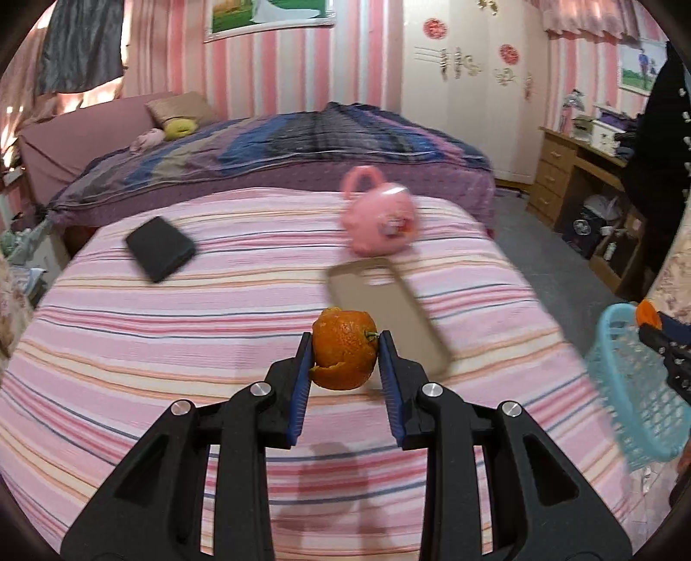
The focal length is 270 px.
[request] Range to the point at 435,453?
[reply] Approx. 0.050 m
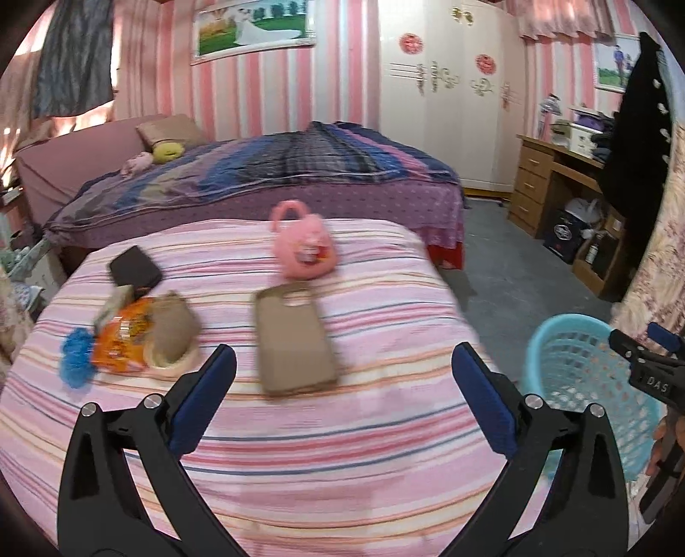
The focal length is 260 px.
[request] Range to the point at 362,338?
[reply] Approx. 0.258 m
